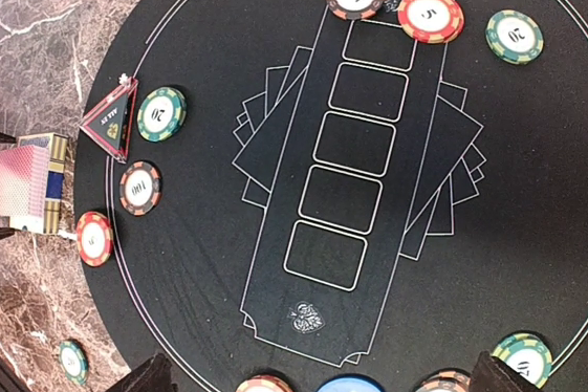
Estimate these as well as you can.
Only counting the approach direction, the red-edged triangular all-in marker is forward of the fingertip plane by 19.2 cm.
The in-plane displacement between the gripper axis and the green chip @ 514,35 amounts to 12.6 cm right and 10.1 cm up.
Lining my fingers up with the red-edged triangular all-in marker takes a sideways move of 17.7 cm left.
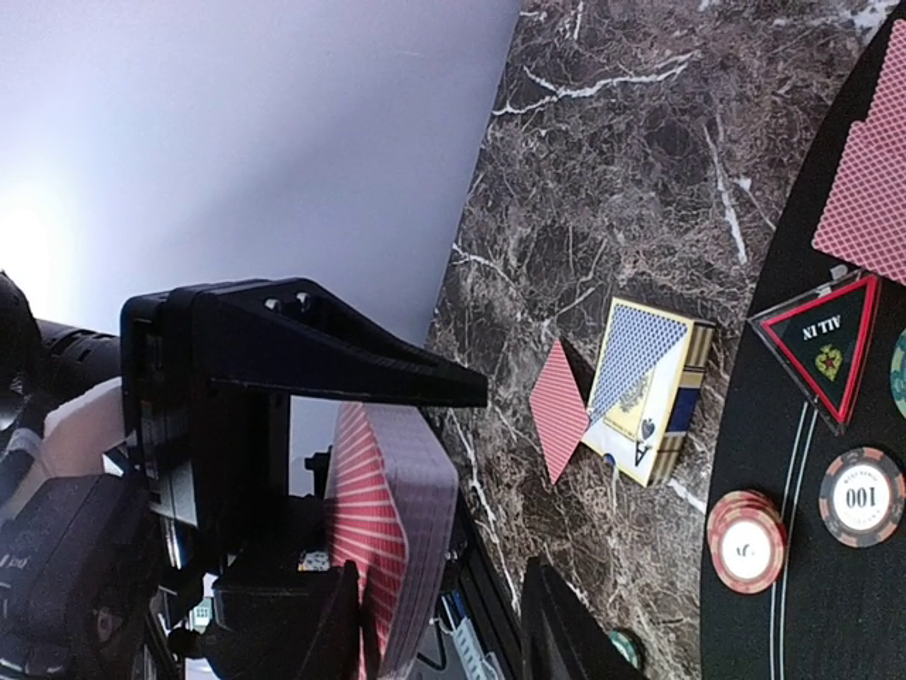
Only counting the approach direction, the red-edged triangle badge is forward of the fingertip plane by 8.3 cm.
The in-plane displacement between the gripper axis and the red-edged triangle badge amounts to 15.6 cm right and 2.2 cm up.
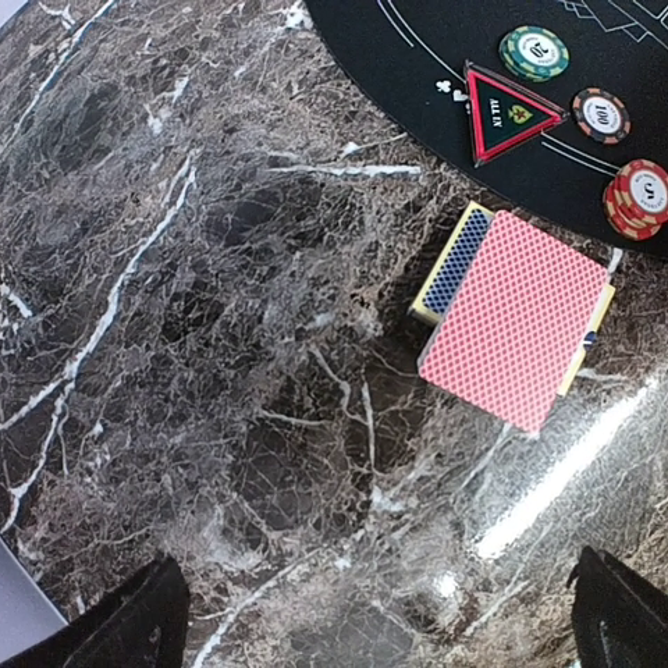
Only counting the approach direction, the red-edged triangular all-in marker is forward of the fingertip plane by 21.8 cm.
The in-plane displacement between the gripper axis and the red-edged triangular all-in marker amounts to 7.8 cm right and 10.3 cm up.
